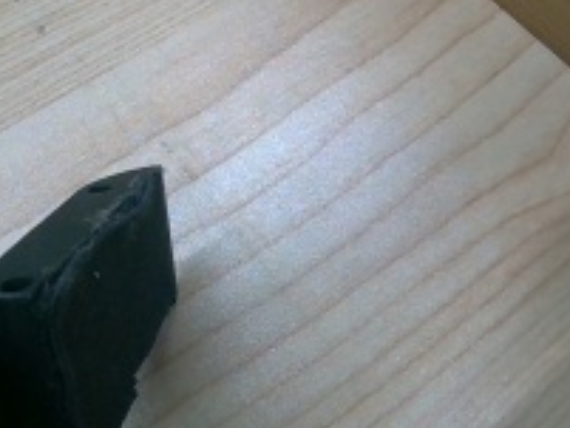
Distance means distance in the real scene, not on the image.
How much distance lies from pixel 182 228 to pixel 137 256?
0.03 meters

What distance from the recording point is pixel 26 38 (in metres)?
0.13

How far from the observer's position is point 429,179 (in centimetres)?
11.0

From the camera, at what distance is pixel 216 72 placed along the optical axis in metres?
0.12

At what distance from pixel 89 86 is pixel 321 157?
0.154ft

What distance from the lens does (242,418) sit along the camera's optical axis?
9.4cm

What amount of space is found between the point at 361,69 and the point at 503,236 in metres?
0.04

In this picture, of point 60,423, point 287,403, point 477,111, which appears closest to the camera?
point 60,423

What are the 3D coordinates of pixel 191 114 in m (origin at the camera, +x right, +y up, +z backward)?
(-0.017, 0.019, -0.119)

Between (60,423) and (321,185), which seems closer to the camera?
(60,423)

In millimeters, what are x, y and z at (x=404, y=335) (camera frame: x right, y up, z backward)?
(19, -20, -98)

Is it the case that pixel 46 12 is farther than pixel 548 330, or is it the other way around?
pixel 46 12

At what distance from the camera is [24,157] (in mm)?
116

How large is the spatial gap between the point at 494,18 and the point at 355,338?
0.07 metres

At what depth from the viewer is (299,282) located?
10.3cm

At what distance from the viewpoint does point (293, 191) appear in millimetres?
111

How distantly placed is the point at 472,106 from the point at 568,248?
1.31 inches

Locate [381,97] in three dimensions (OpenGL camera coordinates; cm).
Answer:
(1.9, 2.3, -11.9)

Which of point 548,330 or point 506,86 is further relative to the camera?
point 506,86

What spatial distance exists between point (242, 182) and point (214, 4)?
43mm

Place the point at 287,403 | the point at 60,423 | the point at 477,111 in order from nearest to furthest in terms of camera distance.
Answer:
the point at 60,423, the point at 287,403, the point at 477,111

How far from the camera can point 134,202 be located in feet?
0.28

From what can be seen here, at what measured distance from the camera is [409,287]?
10.2 cm
